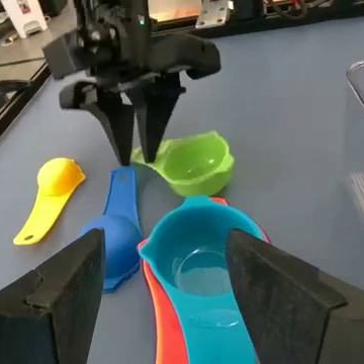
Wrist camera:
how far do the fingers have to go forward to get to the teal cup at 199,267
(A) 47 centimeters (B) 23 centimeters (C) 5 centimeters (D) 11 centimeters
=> D
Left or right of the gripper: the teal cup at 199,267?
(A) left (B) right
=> B
